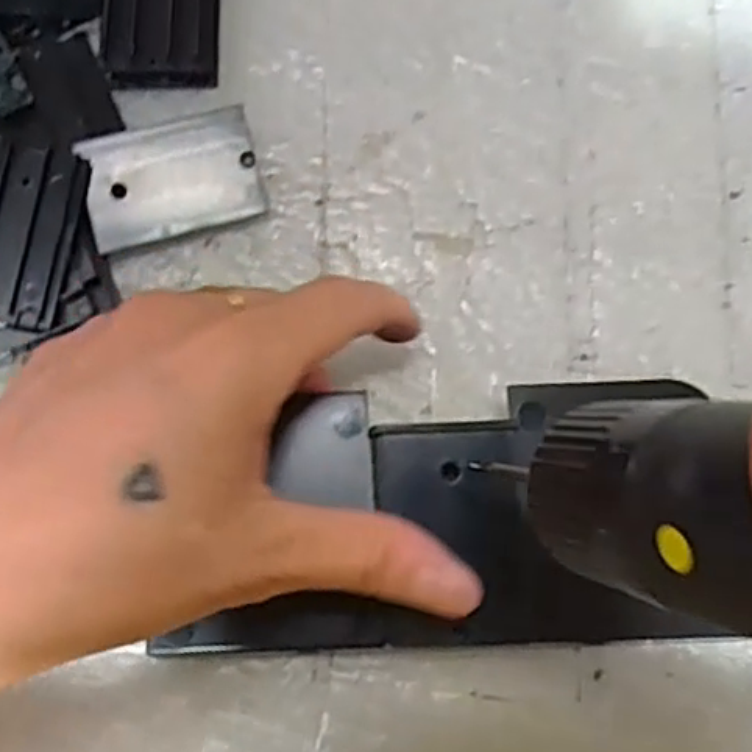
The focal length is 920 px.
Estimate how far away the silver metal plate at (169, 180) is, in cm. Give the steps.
Opposite edges: (86, 202), (257, 159)
True size ~ 5.6 cm
Size in pixels = sqrt((257 - 86)**2 + (202 - 159)**2) = 176 px
Depth = focal length * true size / size in pixels = 920 * 5.6 / 176 = 29.3 cm
